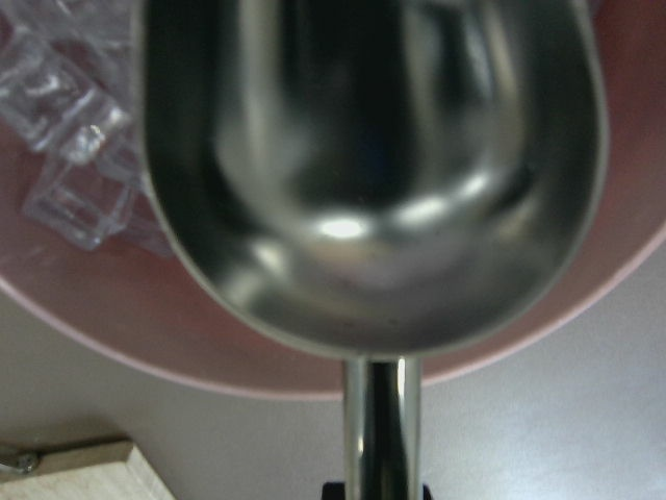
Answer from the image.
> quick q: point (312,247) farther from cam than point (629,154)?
no
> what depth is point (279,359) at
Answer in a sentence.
The z-distance from the camera to point (279,359) is 15.6 centimetres.
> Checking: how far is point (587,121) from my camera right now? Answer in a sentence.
Measured from the camera, point (587,121) is 10.5 centimetres away.
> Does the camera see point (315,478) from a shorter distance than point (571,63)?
no
